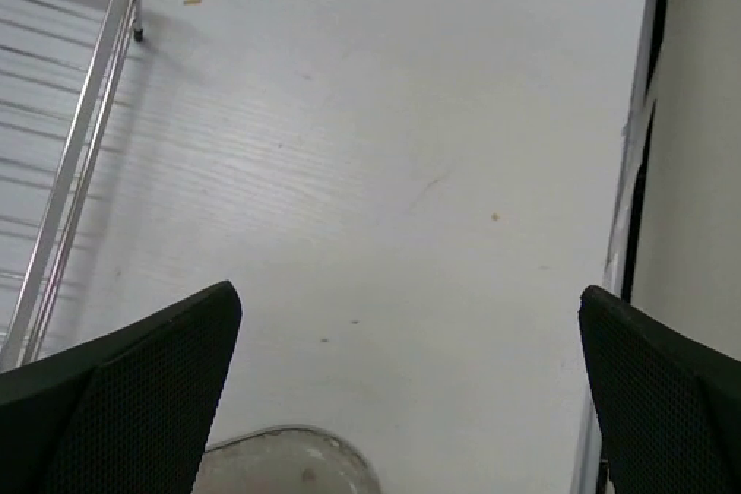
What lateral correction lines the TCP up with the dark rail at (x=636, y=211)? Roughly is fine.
Right by 0.17 m.
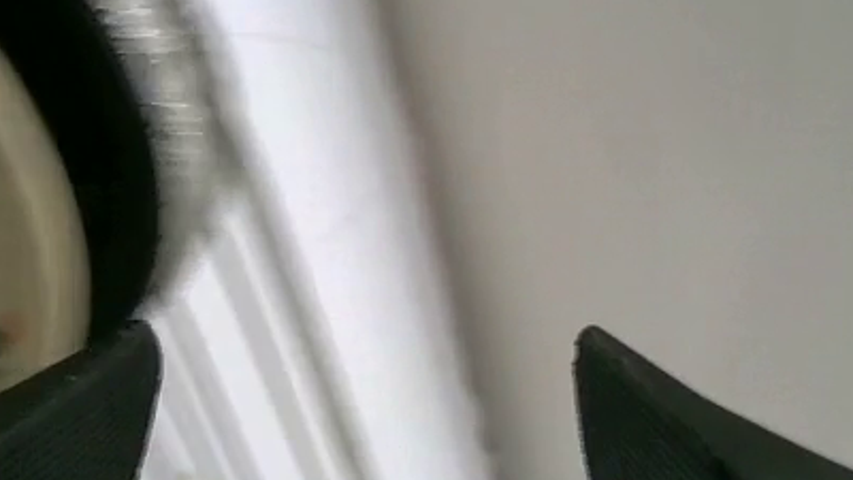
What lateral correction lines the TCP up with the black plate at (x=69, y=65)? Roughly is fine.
Left by 0.06 m.
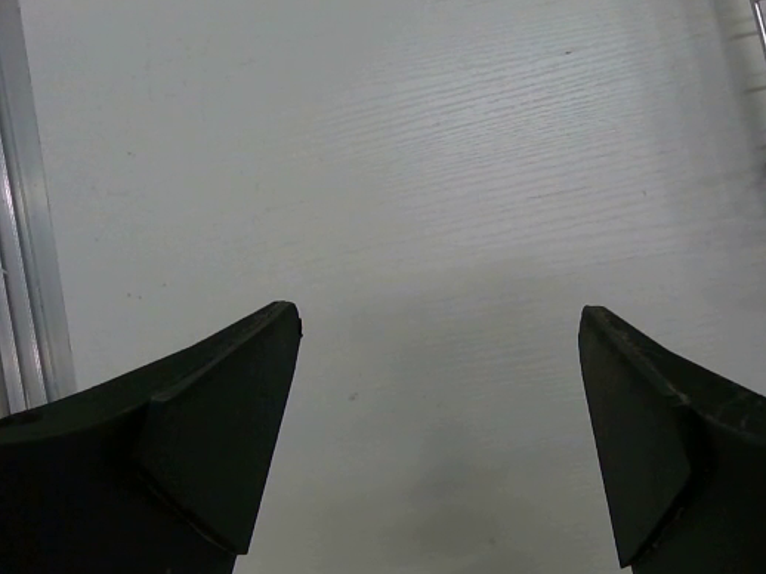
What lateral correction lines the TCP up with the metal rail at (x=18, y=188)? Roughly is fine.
Left by 0.26 m.
